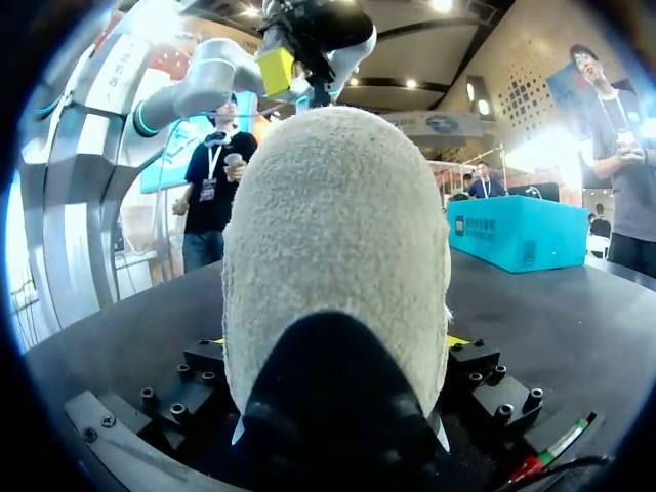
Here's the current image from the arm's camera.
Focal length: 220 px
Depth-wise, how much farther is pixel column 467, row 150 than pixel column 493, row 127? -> 3.3 ft more distance.
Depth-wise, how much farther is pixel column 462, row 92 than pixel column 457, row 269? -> 12.4 ft more distance.
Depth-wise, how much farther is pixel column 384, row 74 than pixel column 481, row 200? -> 13.5 ft more distance.
